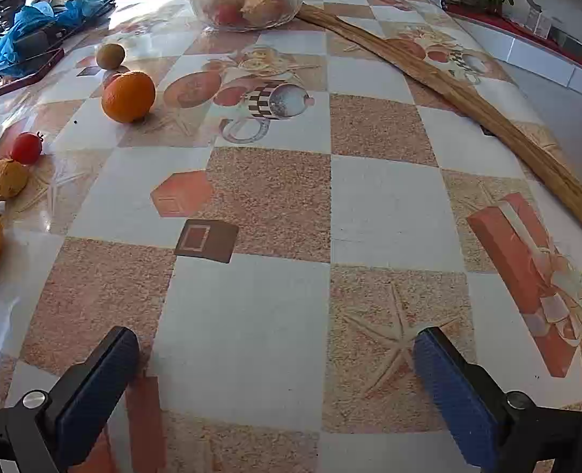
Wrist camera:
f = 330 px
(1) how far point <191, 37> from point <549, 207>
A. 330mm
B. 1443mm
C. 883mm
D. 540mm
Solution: A
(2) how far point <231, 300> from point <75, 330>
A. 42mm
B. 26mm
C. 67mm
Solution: C
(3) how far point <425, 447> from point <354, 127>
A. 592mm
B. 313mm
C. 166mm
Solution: C
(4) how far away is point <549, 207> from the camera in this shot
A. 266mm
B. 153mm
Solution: B
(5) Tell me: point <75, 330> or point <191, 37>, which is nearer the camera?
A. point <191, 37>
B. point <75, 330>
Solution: B
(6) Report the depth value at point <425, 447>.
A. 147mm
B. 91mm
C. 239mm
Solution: B
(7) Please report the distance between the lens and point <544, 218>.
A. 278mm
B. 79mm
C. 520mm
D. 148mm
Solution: D
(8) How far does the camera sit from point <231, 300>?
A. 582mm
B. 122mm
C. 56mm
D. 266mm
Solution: B
